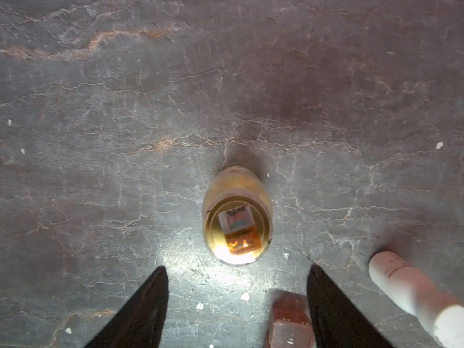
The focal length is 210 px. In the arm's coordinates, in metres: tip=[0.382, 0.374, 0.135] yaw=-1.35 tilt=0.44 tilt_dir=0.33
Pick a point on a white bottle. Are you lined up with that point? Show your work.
White bottle: at (451, 323)
Going straight down, the gripper lands at: (235, 255)
Gap right in the image ≈ 0.146 m
Gap up in the image ≈ -0.054 m
Image right, in the arm's axes = (cos(yaw), sin(yaw)) = (cos(-1.35), sin(-1.35)) = (0.219, -0.976)
Image up, in the arm's axes = (-sin(yaw), cos(yaw)) = (0.976, 0.219)
Move = gap right × image right + gap up × image up = 0.146 × (0.219, -0.976) + (-0.054) × (0.976, 0.219) = (-0.021, -0.154) m
Goal = tip + move = (0.382, 0.374) + (-0.021, -0.154) = (0.361, 0.220) m
Length of the move = √((-0.021)² + (-0.154)²) = 0.155 m
Lined up (within 0.02 m)? 0.155 ≥ 0.02, so no
